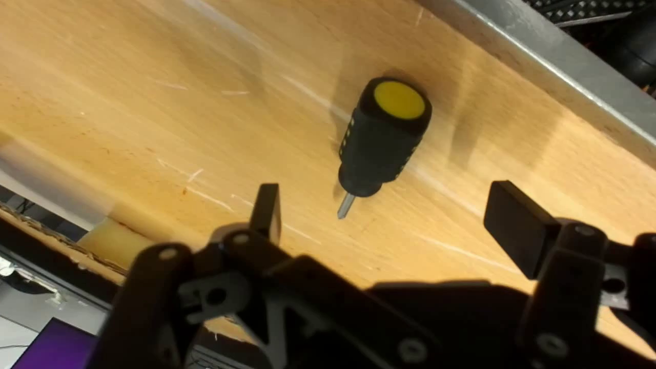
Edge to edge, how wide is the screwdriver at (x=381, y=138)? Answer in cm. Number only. 2.9
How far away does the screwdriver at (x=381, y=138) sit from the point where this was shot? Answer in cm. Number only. 14.9
